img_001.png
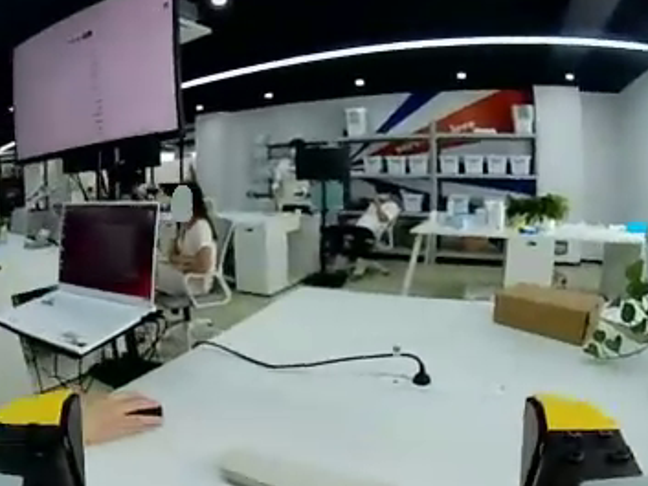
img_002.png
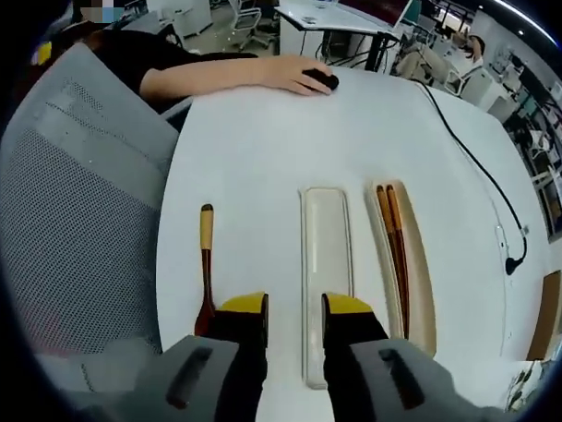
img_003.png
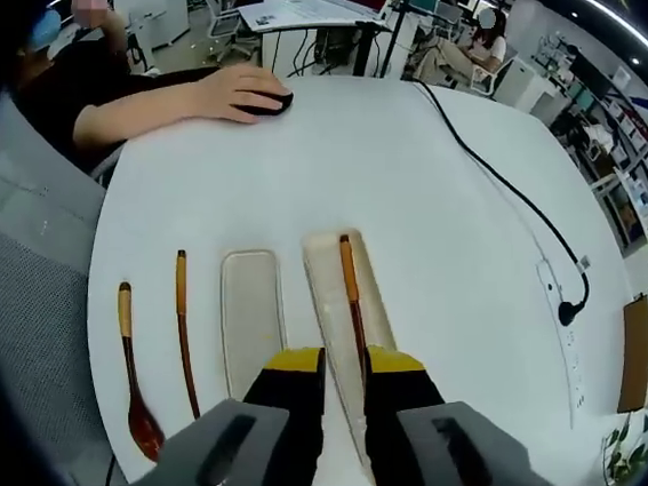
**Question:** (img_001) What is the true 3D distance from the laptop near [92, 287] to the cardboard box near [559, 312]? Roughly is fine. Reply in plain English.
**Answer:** I'd say 119 centimetres.

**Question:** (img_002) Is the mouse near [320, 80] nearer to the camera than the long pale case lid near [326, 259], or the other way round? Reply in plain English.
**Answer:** The long pale case lid is the nearer one.

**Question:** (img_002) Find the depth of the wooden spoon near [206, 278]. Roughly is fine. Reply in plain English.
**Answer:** The wooden spoon near [206, 278] sits about 19 centimetres away.

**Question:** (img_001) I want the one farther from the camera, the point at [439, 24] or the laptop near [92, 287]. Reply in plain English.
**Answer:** The farther one is the point at [439, 24].

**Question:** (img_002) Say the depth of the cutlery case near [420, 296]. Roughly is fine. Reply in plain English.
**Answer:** 16 centimetres or so.

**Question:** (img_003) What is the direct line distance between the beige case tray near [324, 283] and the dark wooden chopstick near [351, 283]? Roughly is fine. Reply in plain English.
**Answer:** That's roughly 2 centimetres.

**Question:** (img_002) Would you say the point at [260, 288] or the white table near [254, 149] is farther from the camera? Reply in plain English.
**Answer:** The white table near [254, 149], I'd say.

